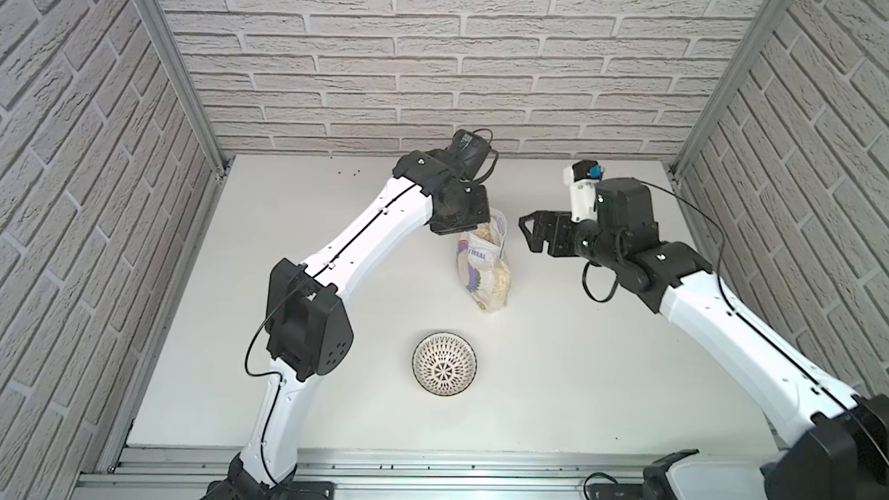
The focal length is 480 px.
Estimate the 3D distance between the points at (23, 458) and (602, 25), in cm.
119.6
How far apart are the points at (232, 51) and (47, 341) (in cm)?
63.0
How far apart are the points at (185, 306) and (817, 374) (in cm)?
102.2
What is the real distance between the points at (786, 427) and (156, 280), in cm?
104.3
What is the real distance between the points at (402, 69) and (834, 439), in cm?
90.1
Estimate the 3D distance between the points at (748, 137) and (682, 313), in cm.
67.3
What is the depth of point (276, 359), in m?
0.587
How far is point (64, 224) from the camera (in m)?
0.728
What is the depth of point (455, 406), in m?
0.840
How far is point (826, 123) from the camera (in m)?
0.812
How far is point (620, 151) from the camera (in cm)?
123.5
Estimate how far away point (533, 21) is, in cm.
96.7
